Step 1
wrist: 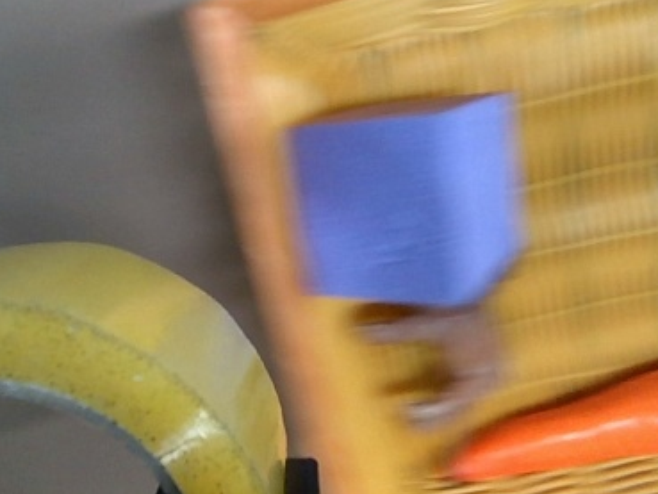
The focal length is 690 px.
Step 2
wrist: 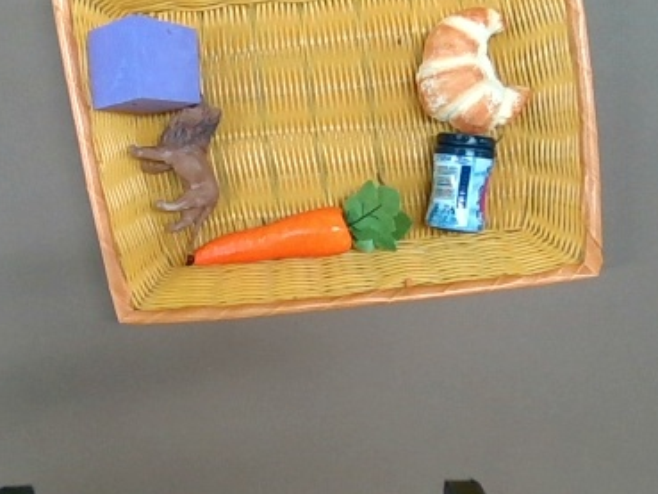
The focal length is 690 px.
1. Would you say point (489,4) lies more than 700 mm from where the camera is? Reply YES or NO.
NO
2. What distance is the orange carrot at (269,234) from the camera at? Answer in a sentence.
Its depth is about 582 mm.
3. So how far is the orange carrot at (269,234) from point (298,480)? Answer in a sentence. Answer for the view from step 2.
That's roughly 228 mm.
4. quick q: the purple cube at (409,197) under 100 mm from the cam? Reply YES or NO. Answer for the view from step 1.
NO
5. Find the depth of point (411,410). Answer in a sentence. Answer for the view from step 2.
Point (411,410) sits about 623 mm away.
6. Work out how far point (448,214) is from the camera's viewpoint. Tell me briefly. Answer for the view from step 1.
Close to 219 mm.
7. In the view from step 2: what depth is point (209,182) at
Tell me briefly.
Around 574 mm.
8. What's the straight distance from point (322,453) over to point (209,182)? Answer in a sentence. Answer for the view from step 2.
They're about 263 mm apart.
